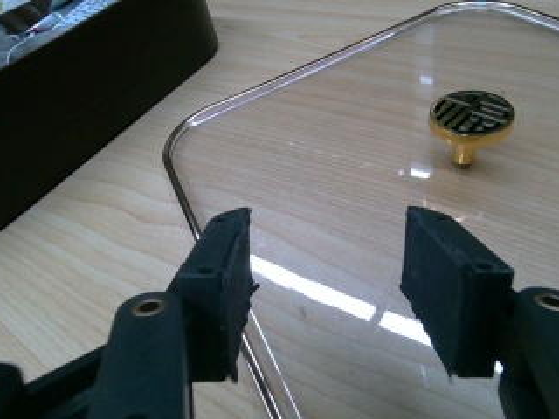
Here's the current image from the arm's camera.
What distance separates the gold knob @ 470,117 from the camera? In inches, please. It's 6.0 in away.
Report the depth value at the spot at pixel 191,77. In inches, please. Maybe 10.9 in.
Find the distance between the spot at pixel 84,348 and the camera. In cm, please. The depth is 15.0 cm.
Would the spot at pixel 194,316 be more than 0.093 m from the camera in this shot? No
